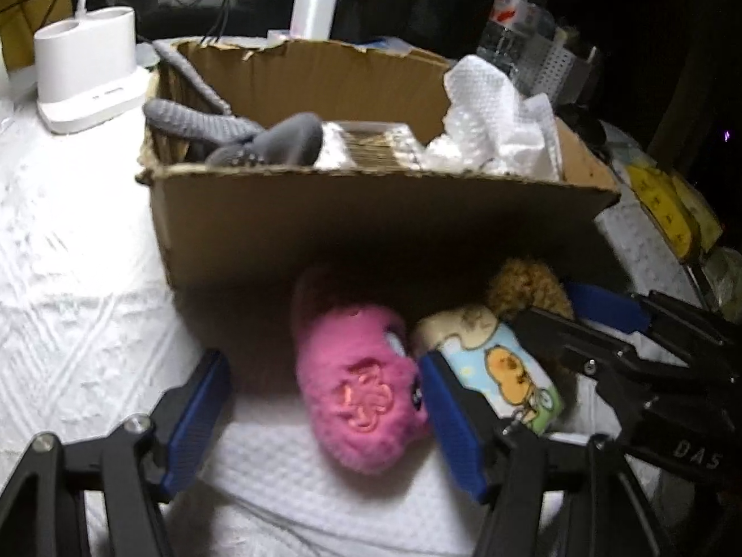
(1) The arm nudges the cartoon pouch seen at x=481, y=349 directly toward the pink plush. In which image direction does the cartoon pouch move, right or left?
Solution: left
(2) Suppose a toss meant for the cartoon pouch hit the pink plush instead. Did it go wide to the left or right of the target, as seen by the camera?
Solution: left
